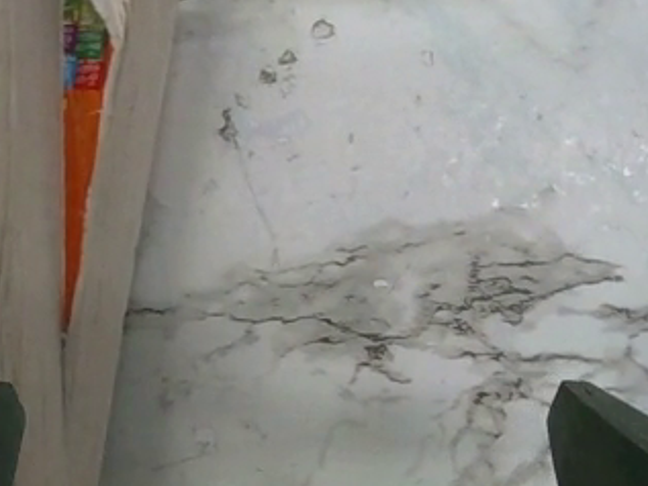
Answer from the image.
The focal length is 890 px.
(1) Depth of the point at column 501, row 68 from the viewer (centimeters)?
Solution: 23.6 cm
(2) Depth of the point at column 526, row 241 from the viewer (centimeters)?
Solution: 23.4 cm
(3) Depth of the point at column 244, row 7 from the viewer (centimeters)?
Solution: 24.0 cm
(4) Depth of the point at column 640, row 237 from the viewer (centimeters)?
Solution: 23.2 cm
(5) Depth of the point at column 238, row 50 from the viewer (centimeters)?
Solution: 24.0 cm
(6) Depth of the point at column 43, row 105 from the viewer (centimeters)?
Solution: 18.1 cm
